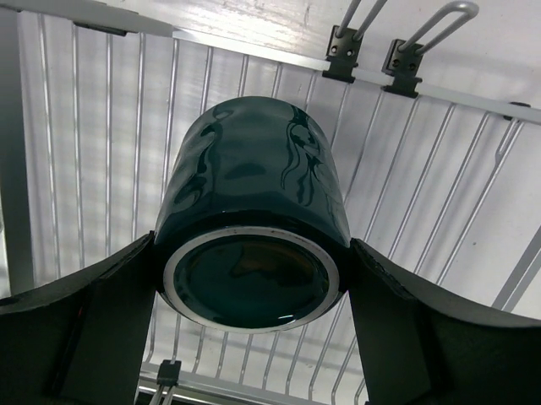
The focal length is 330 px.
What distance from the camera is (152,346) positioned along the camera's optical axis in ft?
1.280

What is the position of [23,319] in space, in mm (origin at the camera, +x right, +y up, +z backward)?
(-47, -22, -62)

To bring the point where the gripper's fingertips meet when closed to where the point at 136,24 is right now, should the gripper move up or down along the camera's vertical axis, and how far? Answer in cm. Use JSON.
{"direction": "up", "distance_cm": 9.3}

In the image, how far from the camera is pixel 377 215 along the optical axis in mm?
304

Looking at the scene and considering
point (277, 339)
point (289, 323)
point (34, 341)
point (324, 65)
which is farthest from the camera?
point (277, 339)

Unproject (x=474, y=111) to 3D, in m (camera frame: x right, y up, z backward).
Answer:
(0.164, 0.074, -0.262)

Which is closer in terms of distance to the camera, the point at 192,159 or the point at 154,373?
the point at 192,159

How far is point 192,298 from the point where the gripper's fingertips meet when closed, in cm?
3.7

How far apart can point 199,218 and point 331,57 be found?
13.7 cm

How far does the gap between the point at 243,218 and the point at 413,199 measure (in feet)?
0.760

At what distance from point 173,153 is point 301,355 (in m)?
0.265

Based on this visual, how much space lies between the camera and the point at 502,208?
29.1cm

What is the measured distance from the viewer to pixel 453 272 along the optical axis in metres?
0.320

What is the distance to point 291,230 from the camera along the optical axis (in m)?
0.108

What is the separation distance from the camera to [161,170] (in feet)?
1.000

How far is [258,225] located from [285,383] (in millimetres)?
362

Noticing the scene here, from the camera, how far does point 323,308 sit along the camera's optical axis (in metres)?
0.134

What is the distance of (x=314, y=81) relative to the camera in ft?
0.861

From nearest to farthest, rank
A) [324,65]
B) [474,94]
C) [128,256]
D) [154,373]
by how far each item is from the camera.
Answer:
[128,256]
[324,65]
[474,94]
[154,373]

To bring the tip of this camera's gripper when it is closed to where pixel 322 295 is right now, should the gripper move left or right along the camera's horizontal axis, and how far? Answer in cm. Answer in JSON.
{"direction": "right", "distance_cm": 2.7}

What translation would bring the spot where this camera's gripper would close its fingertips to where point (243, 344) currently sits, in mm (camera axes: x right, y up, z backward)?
(-24, -144, -231)

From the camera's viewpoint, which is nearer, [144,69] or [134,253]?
[134,253]

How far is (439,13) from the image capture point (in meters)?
0.145

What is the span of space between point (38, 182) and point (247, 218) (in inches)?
12.11

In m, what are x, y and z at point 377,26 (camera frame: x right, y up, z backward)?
(0.081, 0.133, -0.245)

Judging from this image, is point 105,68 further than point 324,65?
Yes

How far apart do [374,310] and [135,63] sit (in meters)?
0.264
